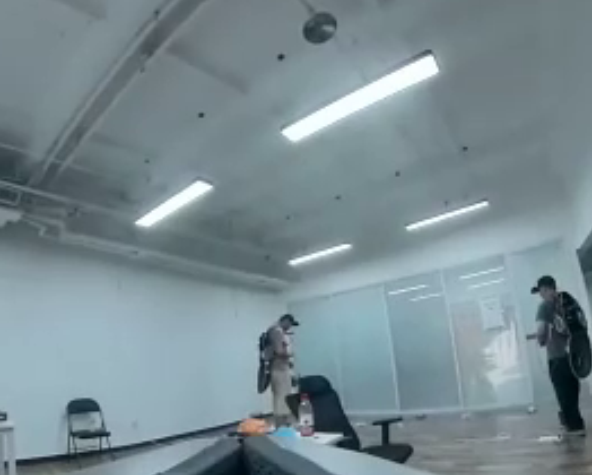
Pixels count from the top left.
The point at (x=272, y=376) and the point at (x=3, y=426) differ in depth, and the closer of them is the point at (x=3, y=426).
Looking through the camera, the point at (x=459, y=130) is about 4.3m away.
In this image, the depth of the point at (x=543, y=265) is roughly 4.7m.
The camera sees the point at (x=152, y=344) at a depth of 4.6m.
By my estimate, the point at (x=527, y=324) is 4.7m from the camera.
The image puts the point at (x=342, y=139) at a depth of 4.2m.
